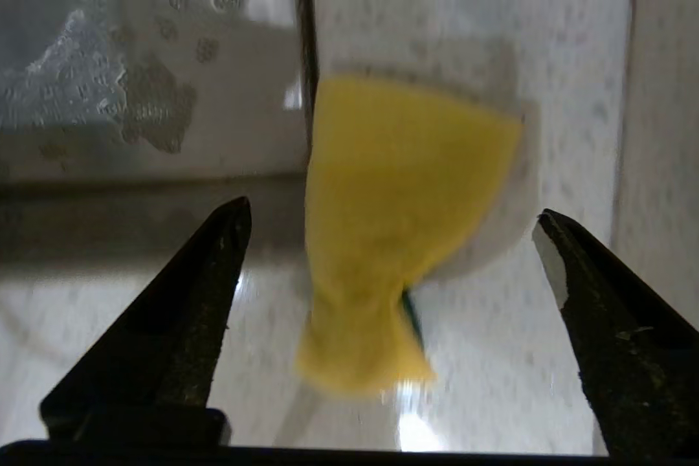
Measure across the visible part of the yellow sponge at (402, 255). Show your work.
Real size ≈ 9.6 cm
Endpoints: (388, 390), (421, 86)
Size in pixels = √((421 − 388)² + (390 − 86)²) = 306 px
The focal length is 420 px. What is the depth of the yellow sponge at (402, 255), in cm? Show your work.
Depth = focal length × real size ÷ size in pixels = 420 × 9.6 ÷ 306 = 13.2 cm
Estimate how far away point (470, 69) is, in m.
0.126
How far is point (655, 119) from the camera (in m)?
0.121
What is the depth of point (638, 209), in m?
0.130
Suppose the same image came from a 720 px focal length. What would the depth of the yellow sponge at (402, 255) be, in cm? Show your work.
Depth = focal length × real size ÷ size in pixels = 720 × 9.6 ÷ 306 = 22.6 cm
